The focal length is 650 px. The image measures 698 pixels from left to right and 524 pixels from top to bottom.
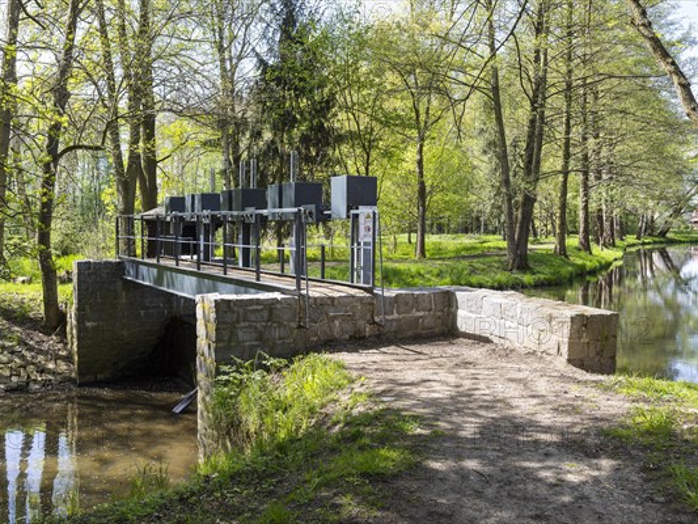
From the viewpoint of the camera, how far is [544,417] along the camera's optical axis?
5456 millimetres

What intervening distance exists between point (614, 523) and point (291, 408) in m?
3.33

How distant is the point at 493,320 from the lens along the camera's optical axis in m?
8.71

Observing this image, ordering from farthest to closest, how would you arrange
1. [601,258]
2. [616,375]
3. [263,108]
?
[601,258] > [263,108] > [616,375]

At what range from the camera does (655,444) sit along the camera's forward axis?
4.76m

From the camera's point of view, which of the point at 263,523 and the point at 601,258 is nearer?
the point at 263,523

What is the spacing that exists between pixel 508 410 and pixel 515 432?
53cm

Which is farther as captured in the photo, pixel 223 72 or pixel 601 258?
pixel 601 258

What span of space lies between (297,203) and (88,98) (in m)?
8.00

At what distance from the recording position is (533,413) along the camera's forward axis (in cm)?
558

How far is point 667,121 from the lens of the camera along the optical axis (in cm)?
2048

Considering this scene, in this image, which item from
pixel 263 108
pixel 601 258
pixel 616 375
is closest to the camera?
pixel 616 375

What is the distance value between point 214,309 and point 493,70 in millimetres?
13980

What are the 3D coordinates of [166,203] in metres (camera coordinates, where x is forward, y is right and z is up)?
(14.63, -4.12, 1.32)

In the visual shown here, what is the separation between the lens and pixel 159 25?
15356 millimetres

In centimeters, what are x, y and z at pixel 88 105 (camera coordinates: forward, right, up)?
(1558, -629, 378)

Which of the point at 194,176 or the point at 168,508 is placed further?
the point at 194,176

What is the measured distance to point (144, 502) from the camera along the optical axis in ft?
15.8

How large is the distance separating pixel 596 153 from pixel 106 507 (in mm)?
24223

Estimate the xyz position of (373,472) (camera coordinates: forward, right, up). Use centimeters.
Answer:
(453, 17, -146)

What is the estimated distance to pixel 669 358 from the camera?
12528 mm

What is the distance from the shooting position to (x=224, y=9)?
64.5ft

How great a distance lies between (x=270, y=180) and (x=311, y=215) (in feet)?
45.1
